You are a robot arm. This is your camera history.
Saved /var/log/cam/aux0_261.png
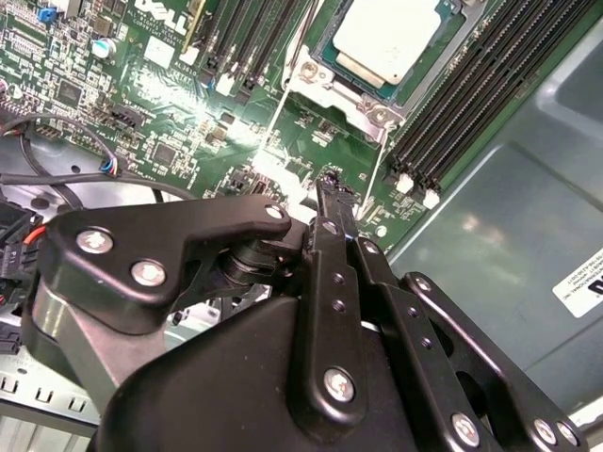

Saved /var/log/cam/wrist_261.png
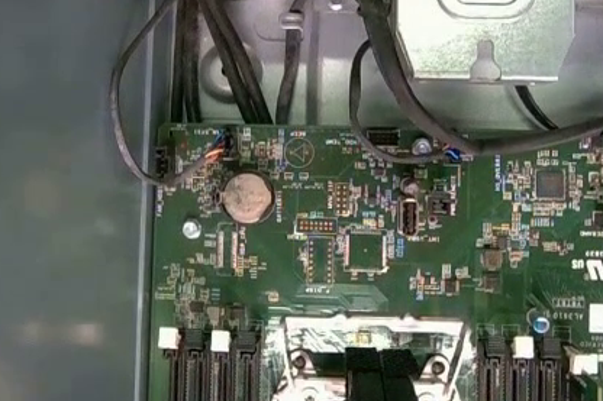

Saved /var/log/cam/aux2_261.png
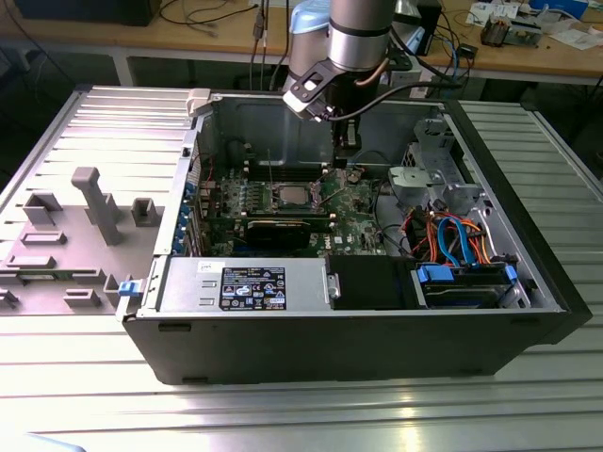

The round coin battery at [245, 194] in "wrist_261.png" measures 2.2 centimeters across.
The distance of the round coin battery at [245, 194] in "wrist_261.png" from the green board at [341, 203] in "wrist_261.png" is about 3.9 centimeters.
